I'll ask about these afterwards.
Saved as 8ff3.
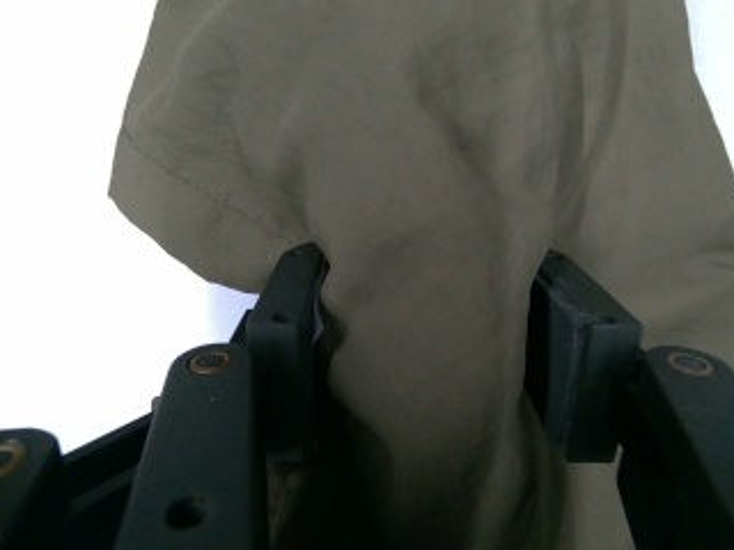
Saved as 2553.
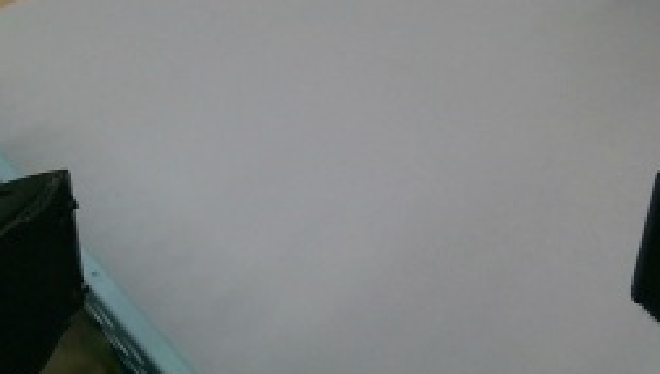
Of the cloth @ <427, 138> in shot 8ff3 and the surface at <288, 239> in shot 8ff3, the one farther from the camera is the surface at <288, 239> in shot 8ff3.
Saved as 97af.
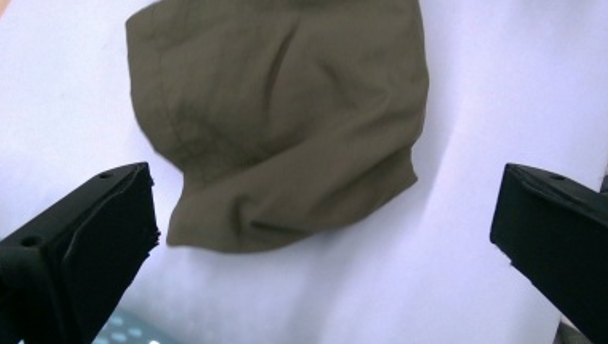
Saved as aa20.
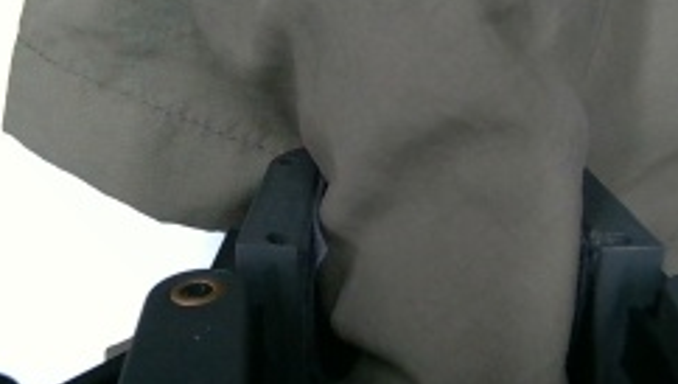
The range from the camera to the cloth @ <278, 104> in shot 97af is 18.3 cm.
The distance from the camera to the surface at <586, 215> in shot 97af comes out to 6.6 cm.
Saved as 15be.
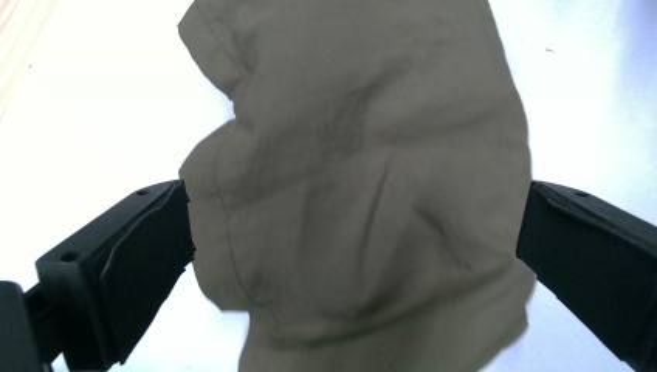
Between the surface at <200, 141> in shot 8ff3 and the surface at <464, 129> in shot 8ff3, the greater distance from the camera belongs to the surface at <200, 141> in shot 8ff3.
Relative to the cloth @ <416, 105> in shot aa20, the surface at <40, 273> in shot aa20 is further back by 24.9 cm.
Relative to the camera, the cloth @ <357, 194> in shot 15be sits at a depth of 21.1 cm.
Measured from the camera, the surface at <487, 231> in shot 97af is 20.9 cm away.
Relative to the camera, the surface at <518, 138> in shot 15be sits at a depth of 20.6 cm.
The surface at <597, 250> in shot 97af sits 6.5 cm from the camera.
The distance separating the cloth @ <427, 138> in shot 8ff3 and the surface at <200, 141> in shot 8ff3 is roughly 5.4 cm.
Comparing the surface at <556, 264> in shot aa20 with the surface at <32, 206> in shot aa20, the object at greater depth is the surface at <32, 206> in shot aa20.
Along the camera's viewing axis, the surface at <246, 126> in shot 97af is 18.5 cm out.
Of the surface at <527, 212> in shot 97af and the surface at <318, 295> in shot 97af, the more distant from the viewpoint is the surface at <318, 295> in shot 97af.
